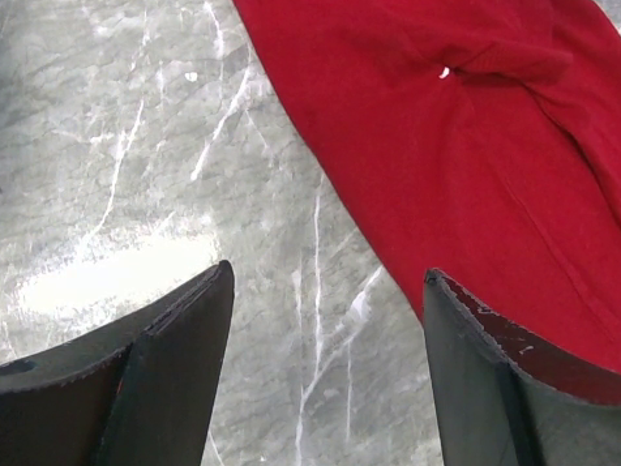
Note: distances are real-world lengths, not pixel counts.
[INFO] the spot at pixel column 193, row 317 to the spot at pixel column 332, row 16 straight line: 275 millimetres
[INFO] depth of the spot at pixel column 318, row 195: 329 millimetres
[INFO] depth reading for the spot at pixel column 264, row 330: 313 millimetres
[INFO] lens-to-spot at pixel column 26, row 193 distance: 301 millimetres
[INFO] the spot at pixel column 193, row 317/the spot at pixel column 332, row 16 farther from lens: the spot at pixel column 332, row 16
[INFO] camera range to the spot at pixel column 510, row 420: 70 millimetres
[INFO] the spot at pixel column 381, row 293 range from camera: 328 millimetres
